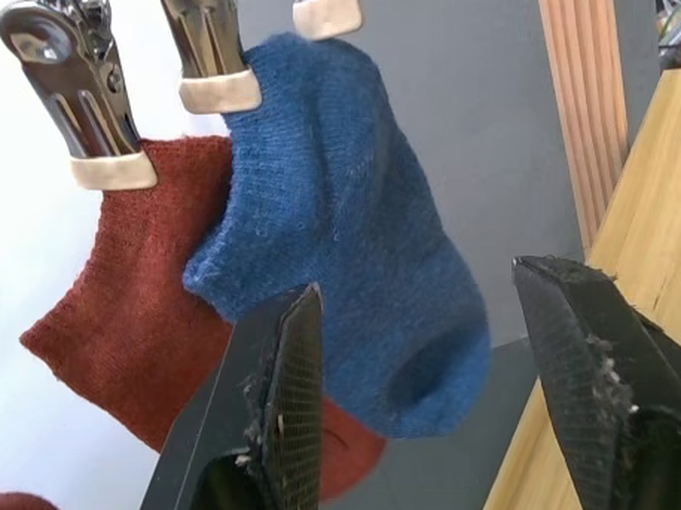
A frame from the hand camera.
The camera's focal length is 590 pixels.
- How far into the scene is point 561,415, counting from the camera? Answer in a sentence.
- The camera's distance to point 561,415 comes out to 8.4 centimeters.
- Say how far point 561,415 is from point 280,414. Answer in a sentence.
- The actual distance between point 561,415 and point 280,414 is close to 4.1 centimeters.
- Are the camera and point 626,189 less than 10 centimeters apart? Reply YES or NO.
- NO
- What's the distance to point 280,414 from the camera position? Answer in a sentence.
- The camera is separated from point 280,414 by 7.3 centimeters.
